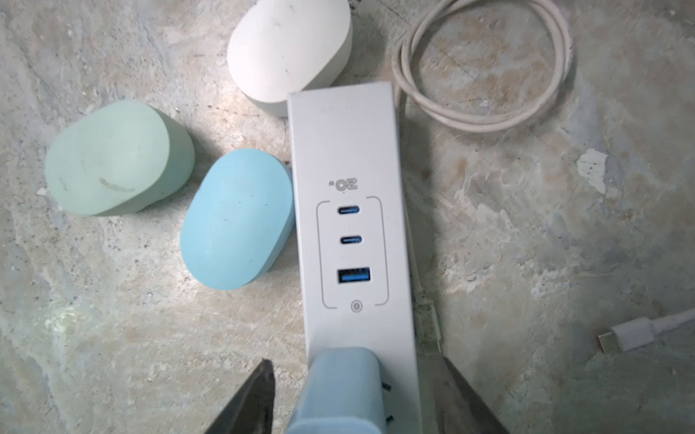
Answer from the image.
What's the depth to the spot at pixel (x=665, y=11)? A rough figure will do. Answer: 0.14 metres
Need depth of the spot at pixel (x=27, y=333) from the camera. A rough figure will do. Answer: 0.15 metres
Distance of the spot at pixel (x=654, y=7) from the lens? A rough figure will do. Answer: 0.14 metres
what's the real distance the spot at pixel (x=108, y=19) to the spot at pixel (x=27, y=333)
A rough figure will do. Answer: 0.16 metres
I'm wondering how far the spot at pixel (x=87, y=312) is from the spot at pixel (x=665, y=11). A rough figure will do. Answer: 0.33 metres
